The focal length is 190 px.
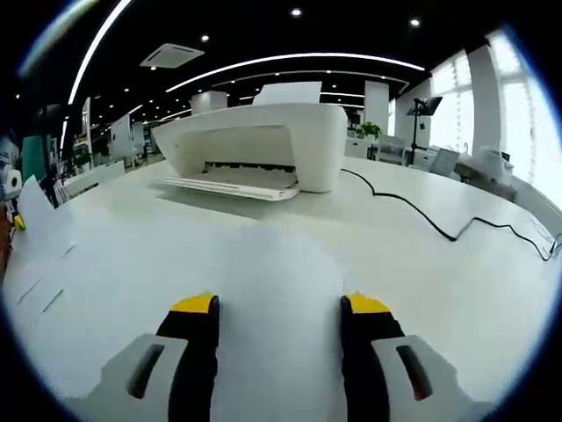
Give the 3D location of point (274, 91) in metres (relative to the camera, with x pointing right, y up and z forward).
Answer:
(-0.019, 0.405, 0.519)

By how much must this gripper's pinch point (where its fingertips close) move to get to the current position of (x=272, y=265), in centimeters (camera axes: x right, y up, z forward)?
(-1.8, 1.1, 2.9)

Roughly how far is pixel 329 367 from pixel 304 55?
4.228 metres

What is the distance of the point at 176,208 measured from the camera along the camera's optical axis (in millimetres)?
264

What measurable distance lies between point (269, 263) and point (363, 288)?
83mm

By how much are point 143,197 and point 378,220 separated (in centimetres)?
44.3

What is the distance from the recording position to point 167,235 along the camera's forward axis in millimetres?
194

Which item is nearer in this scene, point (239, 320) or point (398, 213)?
point (239, 320)

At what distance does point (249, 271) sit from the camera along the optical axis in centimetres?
14.9

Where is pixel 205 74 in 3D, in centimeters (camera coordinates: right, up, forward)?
(-190.2, 353.0, 340.2)

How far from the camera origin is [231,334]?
0.095 meters

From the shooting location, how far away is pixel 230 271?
0.148 meters

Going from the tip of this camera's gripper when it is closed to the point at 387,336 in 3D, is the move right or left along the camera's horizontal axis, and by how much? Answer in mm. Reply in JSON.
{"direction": "right", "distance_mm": 35}

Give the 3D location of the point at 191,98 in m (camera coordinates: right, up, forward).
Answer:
(-3.062, 4.014, 4.956)

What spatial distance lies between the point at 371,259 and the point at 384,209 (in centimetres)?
13.4

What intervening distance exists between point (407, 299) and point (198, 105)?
6882mm

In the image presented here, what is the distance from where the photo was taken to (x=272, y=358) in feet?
0.265

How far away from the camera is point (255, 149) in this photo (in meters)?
0.329

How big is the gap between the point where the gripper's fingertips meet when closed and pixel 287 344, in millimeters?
44

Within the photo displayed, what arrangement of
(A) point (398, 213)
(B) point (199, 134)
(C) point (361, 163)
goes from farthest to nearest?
(C) point (361, 163) > (B) point (199, 134) > (A) point (398, 213)

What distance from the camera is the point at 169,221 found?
22.5 cm

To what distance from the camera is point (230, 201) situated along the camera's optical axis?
0.285m

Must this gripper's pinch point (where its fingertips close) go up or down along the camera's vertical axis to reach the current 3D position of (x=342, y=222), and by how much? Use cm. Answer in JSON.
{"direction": "up", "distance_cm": 4.4}

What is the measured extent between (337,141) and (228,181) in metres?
0.214

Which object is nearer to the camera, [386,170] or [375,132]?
[386,170]

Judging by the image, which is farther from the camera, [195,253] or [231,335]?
[195,253]

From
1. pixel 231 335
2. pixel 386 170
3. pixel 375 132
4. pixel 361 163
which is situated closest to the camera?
pixel 231 335
